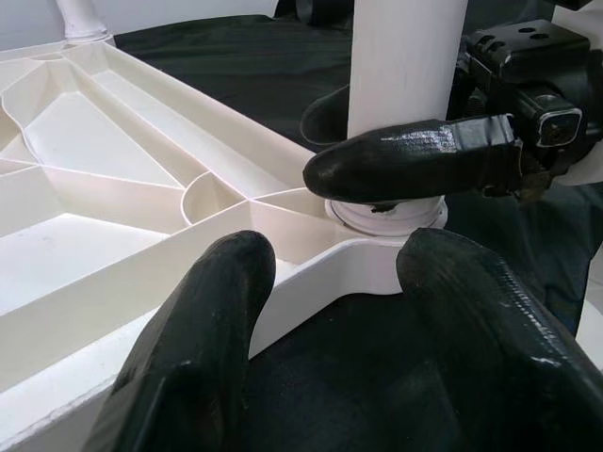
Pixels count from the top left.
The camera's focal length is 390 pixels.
the leg located at (405, 56) camera depth (centimetres) = 10.3
farther target (the point at (556, 23), the point at (362, 189)) = point at (556, 23)
the point at (168, 168) camera range (centimetres) = 20.3
depth of the point at (42, 143) (centimetres) = 23.7
real distance the point at (168, 168) to the point at (556, 23) (centimetres) = 17.9
the point at (358, 436) distance from lens (centimetres) = 10.5
depth at the point at (378, 149) (centimetres) = 10.5
